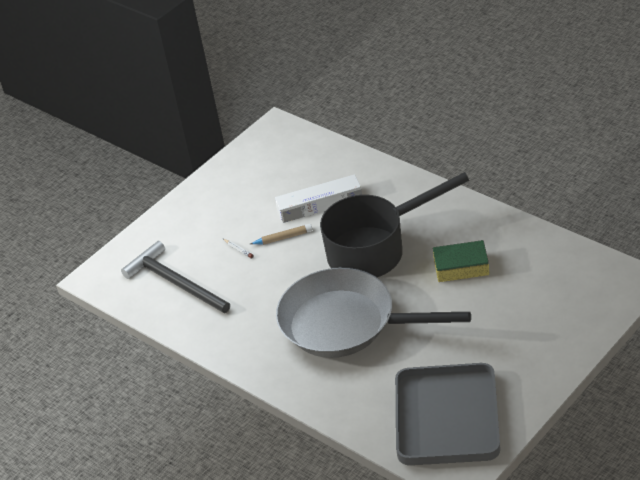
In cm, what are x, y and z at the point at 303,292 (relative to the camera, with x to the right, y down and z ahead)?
(-3.5, 11.0, 324.1)

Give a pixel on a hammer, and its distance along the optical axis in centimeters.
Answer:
(172, 276), 332.6 centimeters

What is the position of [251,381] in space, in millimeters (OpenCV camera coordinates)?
(-137, 284, 3102)

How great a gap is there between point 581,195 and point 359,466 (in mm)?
1119

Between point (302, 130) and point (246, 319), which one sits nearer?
point (246, 319)

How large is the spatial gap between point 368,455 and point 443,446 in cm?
14.3

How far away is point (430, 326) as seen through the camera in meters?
3.151

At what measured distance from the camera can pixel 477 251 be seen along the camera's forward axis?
10.627 ft

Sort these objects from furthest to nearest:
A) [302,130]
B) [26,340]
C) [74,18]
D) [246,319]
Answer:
[74,18] → [26,340] → [302,130] → [246,319]

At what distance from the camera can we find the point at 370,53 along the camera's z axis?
500.3 cm

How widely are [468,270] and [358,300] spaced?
238mm

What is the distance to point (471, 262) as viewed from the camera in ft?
10.554

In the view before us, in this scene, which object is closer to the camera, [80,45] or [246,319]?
[246,319]

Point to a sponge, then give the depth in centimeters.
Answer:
(461,261), 322.3 centimeters

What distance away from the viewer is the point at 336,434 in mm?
2971

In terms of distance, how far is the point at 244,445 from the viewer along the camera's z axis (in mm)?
3846

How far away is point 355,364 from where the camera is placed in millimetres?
3099

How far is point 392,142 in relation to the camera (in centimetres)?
465.2

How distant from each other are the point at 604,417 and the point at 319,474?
27.85 inches
